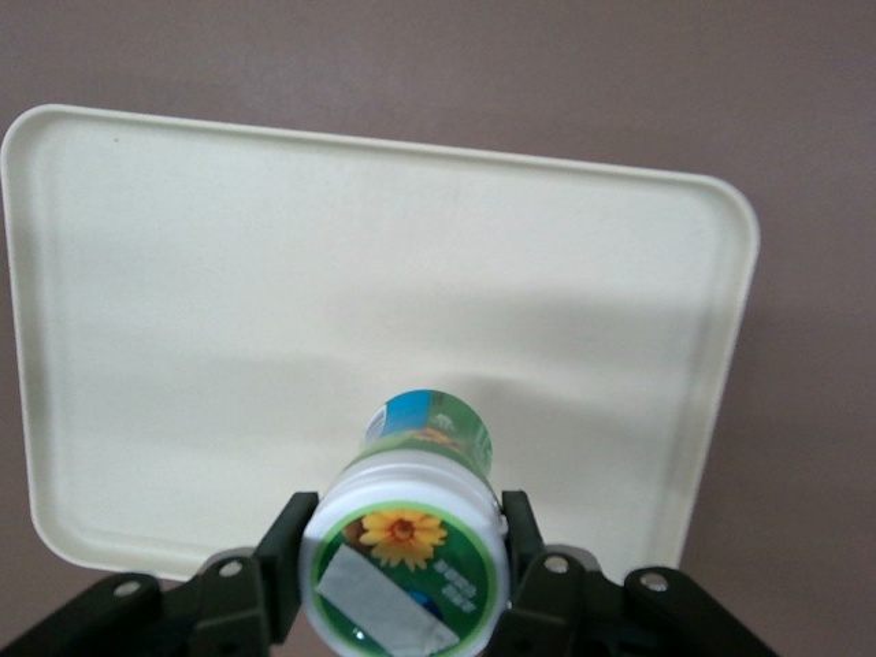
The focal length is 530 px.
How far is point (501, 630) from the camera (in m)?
0.079
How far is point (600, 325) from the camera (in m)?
0.278
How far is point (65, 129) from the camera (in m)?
0.272
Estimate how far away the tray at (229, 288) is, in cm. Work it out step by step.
Real span ≈ 38.8 cm
Edges: (15, 330), (717, 407)
Span in the image = √((717 − 15)² + (407 − 330)²) = 706 px
Depth = focal length × real span / span in the image = 530 × 38.8 / 706 = 29.1 cm
